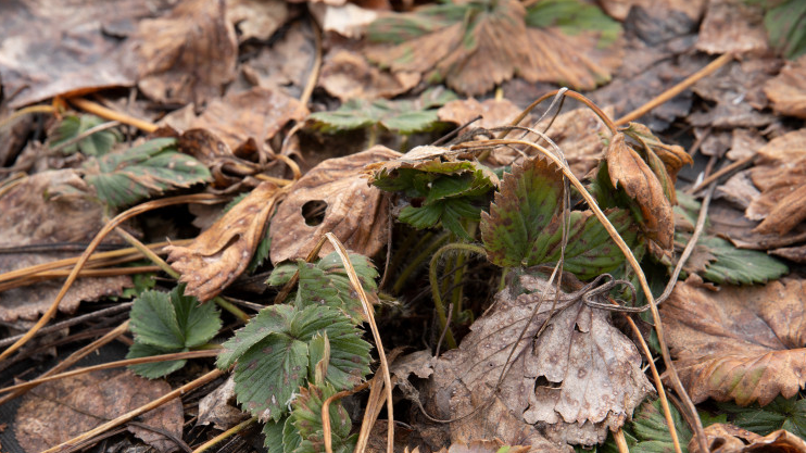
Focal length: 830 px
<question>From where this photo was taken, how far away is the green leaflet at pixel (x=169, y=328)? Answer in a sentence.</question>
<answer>It's 319 mm away.</answer>
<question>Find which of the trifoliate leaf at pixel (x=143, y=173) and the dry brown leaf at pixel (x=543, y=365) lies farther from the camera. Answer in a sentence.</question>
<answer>The trifoliate leaf is further.</answer>
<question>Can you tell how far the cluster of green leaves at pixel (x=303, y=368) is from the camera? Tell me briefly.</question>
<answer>Somewhere near 271 mm.</answer>
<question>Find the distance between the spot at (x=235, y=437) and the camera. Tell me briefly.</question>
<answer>298 mm from the camera.</answer>
